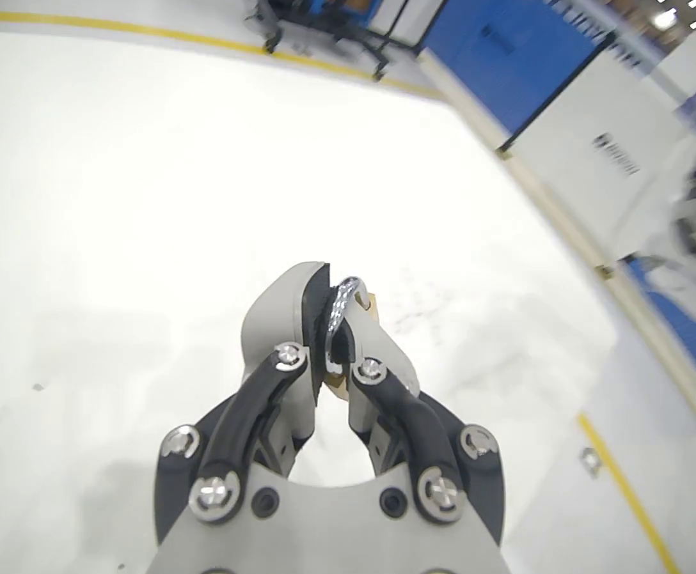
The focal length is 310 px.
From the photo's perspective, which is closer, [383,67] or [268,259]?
[268,259]

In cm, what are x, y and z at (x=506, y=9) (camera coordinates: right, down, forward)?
(151.6, -263.8, 280.1)

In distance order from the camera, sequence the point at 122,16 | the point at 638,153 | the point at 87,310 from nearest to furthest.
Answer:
the point at 87,310, the point at 122,16, the point at 638,153

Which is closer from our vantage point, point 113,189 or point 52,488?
point 52,488

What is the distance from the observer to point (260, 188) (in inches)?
11.62

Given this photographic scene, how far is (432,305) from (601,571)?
5.504ft

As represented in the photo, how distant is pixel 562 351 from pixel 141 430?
503mm

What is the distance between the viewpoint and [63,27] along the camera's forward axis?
1.256 m

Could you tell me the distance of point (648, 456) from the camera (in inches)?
65.81

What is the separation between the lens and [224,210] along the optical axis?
0.263m

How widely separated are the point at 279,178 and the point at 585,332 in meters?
0.534

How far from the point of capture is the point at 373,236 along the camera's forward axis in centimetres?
34.3

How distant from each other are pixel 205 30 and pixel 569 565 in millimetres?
3244

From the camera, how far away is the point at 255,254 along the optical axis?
257 mm

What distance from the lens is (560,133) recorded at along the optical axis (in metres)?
2.788

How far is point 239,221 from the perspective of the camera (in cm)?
26.4

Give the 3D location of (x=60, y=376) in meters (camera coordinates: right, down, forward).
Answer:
(-0.161, 0.050, 0.156)

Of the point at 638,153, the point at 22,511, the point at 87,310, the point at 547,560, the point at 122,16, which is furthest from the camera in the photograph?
the point at 638,153

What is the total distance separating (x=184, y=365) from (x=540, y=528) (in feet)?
4.851

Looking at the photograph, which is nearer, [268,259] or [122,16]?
[268,259]

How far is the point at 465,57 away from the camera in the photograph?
3.199 meters

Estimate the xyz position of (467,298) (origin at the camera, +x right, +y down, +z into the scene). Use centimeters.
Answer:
(14.5, 1.4, 37.5)

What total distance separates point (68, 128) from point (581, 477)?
1938 millimetres
